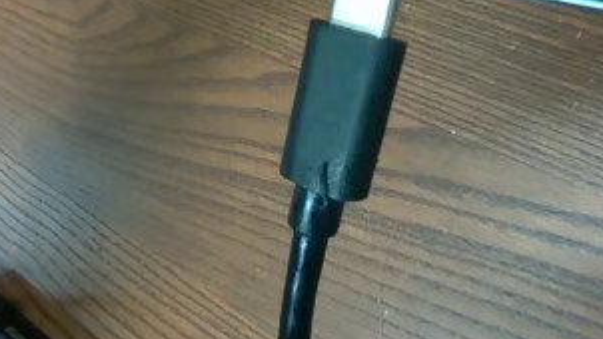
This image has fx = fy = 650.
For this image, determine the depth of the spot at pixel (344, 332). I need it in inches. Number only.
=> 11.5
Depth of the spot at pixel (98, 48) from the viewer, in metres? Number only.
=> 0.384
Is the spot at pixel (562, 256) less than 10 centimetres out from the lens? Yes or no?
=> No.
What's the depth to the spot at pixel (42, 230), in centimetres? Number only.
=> 40.2
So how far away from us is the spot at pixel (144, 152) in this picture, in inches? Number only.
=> 14.2
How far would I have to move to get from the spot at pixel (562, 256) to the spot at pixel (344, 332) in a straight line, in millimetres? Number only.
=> 100
